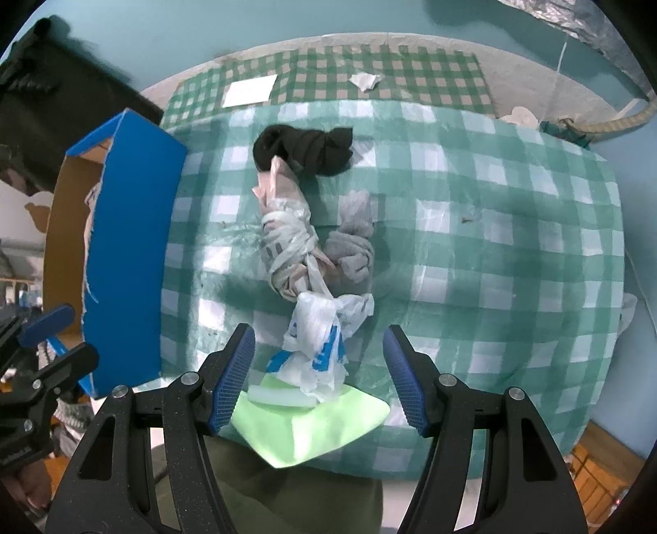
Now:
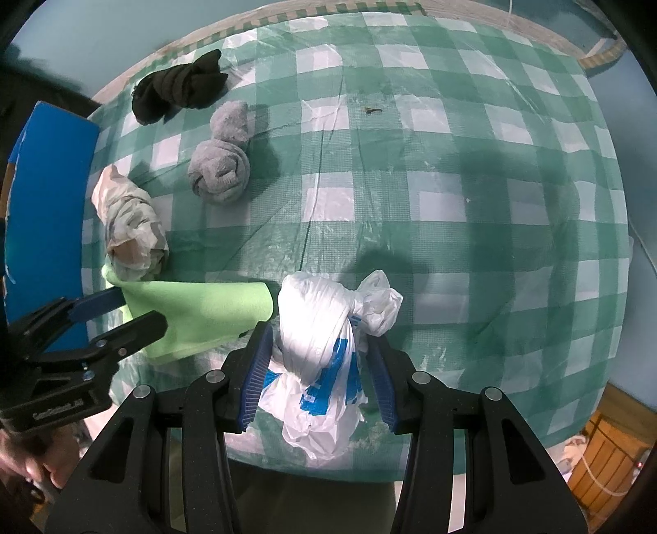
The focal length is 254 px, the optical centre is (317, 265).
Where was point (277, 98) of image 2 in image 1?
[395, 190]
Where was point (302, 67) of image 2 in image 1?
[415, 164]
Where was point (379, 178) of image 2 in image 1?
[464, 275]
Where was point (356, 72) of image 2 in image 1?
[457, 181]
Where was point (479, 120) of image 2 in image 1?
[532, 234]
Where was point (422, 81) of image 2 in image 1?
[501, 197]
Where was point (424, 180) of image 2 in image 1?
[491, 280]
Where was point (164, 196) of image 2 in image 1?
hidden
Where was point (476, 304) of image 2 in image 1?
[506, 362]
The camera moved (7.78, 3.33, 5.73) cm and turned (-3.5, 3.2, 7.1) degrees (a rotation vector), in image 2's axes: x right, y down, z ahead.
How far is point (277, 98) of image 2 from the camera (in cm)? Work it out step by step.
Match in image 1: (395, 190)
Lens distortion: too large to triangulate
Depth ≈ 15.2 cm
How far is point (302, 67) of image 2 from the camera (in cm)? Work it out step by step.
Match in image 1: (415, 164)
Lens distortion: too large to triangulate
Depth ≈ 14.8 cm
